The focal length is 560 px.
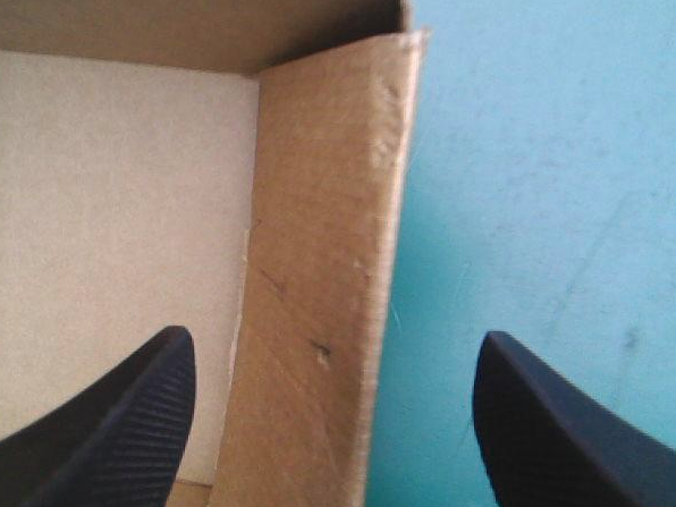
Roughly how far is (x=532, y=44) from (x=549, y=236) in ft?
0.246

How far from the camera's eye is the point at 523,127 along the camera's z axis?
220 mm

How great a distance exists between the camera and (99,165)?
236 millimetres

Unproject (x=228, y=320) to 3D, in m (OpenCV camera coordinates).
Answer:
(-0.047, 0.029, 0.241)

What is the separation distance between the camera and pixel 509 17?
214 millimetres

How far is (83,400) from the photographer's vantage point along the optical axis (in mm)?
88

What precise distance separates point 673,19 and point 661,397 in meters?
0.147

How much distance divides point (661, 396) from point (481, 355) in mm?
155

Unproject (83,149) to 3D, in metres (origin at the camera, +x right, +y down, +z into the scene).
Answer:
(-0.108, -0.044, 0.236)

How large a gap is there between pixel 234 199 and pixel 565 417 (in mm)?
172

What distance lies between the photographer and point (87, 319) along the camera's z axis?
0.808ft

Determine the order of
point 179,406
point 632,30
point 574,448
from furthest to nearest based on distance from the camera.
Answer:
point 632,30 → point 179,406 → point 574,448

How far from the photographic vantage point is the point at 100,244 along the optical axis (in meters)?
0.241

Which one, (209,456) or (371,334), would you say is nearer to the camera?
(371,334)

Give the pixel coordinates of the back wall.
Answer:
[171,20]

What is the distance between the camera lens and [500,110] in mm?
219

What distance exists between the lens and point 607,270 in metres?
0.226

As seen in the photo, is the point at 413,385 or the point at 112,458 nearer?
the point at 112,458
